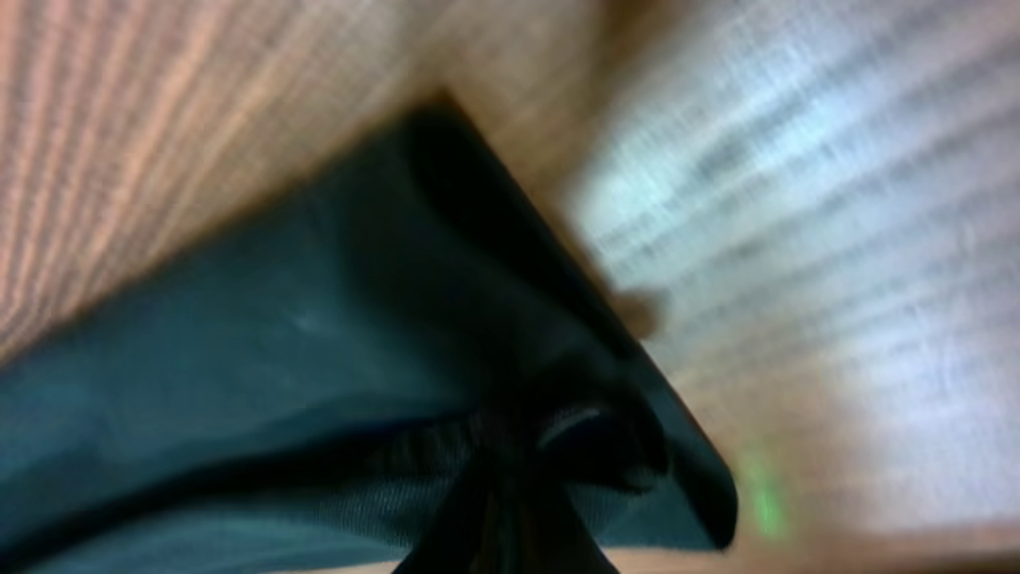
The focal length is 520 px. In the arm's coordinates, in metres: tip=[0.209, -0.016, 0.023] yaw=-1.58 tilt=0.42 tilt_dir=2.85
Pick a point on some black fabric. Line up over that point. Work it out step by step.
Black fabric: pixel (367, 391)
Spot straight below the gripper: (520, 355)
Offset right in the image: about -0.037 m
Offset up in the image: about -0.019 m
Image right, in the arm's axes = (cos(yaw), sin(yaw)) = (cos(-1.58), sin(-1.58)) = (-0.009, -1.000)
Image up, in the arm's axes = (-sin(yaw), cos(yaw)) = (1.000, -0.009)
Move = offset right * image right + offset up * image up = -0.037 * (-0.009, -1.000) + (-0.019) * (1.000, -0.009) = (-0.019, 0.037) m
Target = tip + move = (0.209, -0.016) + (-0.019, 0.037) = (0.190, 0.021) m
Distance to move = sqrt((-0.019)^2 + 0.037^2) = 0.042 m
Lined up before moving (within 0.02 m)? 0.042 >= 0.02, so no
